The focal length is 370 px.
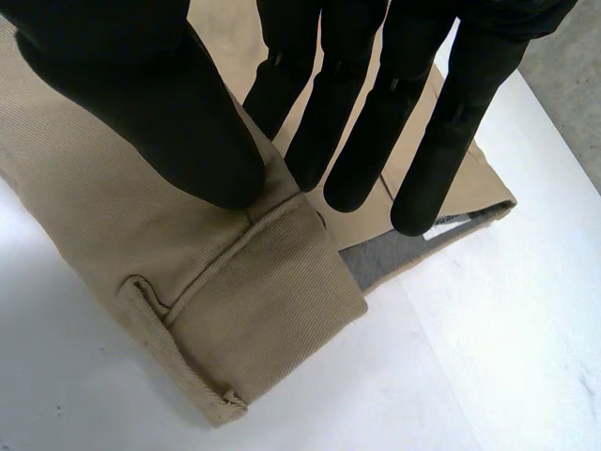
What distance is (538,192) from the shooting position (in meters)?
0.43

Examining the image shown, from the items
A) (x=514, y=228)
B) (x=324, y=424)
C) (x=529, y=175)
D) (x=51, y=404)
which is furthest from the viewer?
(x=529, y=175)

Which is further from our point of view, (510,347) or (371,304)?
(510,347)

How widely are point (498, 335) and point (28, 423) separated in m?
0.28

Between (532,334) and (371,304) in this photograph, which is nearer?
(371,304)

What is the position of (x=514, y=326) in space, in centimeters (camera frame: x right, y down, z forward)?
(16.6, 7.9, 28.0)

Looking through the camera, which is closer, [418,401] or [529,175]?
[418,401]

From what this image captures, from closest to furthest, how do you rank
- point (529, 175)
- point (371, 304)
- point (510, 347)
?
point (371, 304), point (510, 347), point (529, 175)

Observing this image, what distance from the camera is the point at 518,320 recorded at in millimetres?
287

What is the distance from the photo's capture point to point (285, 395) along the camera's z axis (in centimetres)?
16.9

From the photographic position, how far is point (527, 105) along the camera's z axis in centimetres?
57.9

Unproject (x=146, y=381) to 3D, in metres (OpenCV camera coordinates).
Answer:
(-0.058, 0.062, 0.142)

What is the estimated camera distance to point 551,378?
0.916 feet

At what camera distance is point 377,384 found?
0.20 meters

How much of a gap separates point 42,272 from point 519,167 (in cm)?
47.9

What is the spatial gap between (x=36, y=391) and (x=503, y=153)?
1.564ft

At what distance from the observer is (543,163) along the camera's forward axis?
0.49 m

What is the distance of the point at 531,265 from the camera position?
13.19 inches

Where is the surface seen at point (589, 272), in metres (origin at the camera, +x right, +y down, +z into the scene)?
(0.324, 0.056, 0.407)

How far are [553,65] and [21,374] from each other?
2.496 feet

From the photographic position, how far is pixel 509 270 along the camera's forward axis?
31.0 centimetres

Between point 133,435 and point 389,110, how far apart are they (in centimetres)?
14.8
